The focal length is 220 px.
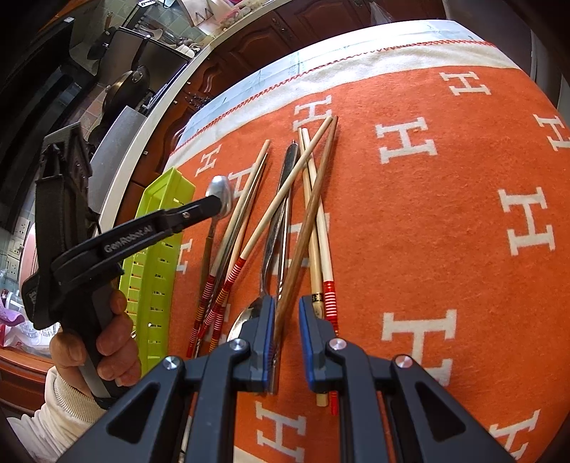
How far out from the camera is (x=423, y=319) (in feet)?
0.33

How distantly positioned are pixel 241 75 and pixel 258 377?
122.3 cm

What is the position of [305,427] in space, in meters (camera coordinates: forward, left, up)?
(0.113, -0.014, -0.129)

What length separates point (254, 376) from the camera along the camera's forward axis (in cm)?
6.6

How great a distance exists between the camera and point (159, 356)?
0.21m

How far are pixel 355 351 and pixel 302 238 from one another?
0.311 feet

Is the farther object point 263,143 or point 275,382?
point 263,143

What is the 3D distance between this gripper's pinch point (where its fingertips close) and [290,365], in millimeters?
49

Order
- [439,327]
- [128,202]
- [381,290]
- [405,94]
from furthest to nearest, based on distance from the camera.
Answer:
[128,202]
[405,94]
[381,290]
[439,327]

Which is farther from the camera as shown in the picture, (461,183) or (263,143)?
(263,143)

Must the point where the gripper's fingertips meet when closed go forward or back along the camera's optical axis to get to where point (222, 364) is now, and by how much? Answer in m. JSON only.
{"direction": "back", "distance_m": 0.064}

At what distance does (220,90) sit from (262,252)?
90.5 centimetres

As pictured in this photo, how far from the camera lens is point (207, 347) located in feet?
0.61

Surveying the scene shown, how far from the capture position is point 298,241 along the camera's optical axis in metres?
0.16

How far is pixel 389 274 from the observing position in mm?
122

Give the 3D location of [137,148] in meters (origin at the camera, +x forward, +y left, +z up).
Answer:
(0.434, 0.391, 0.255)

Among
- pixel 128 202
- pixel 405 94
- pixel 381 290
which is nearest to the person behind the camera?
pixel 381 290

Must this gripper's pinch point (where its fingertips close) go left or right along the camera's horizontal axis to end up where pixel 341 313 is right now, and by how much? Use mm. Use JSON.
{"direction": "right", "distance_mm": 34}

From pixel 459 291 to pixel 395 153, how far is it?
10.8cm

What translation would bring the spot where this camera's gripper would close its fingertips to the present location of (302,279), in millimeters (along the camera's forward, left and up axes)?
(25, -11, 12)

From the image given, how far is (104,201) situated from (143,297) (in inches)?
15.36

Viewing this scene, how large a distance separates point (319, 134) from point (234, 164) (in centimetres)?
12.0

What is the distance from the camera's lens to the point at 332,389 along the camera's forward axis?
0.07 metres

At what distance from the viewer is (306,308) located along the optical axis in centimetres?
10.7

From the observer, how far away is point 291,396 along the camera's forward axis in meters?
0.13

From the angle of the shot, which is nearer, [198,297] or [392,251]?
[392,251]

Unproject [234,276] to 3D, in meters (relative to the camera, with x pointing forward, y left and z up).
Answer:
(0.179, 0.043, -0.026)
